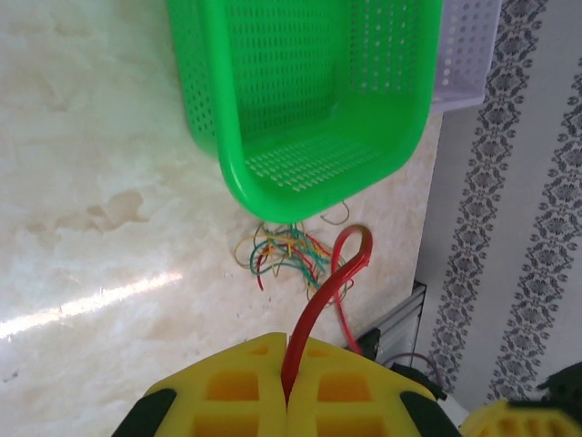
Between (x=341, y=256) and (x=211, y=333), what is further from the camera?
(x=341, y=256)

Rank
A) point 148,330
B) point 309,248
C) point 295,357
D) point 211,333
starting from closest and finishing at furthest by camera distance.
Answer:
point 295,357 < point 148,330 < point 211,333 < point 309,248

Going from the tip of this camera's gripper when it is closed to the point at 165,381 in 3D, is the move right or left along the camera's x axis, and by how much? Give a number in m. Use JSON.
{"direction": "left", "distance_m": 0.024}

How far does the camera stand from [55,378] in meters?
0.255

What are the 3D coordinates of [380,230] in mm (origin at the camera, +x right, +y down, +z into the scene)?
(154, 15, 575)

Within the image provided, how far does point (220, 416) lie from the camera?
2.34 inches

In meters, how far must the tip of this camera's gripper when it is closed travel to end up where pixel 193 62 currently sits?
0.202

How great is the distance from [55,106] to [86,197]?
60 millimetres

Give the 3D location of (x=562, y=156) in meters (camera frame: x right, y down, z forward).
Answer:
(0.472, -0.111, 0.601)

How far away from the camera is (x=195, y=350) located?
0.347 metres

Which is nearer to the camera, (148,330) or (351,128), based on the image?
(148,330)

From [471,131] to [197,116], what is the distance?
0.618 metres

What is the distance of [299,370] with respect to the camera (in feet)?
0.235

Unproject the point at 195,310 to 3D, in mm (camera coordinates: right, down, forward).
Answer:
(-84, 84, 335)

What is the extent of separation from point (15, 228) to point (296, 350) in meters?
0.220

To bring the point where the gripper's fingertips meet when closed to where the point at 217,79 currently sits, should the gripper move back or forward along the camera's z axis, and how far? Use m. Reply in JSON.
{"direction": "forward", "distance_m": 0.090}

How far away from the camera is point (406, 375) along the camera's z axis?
0.522 meters

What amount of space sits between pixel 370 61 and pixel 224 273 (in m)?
0.266

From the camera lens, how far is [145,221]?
277mm

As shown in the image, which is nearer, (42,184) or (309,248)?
(42,184)

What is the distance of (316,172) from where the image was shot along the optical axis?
11.76 inches

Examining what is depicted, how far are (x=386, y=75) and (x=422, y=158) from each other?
0.960 ft

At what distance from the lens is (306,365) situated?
0.242ft

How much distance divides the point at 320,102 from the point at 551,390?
0.315 metres

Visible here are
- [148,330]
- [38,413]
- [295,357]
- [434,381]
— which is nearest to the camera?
[295,357]

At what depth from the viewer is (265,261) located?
1.285 ft

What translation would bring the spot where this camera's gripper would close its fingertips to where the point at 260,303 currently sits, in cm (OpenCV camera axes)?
(-2.8, 5.8, 30.8)
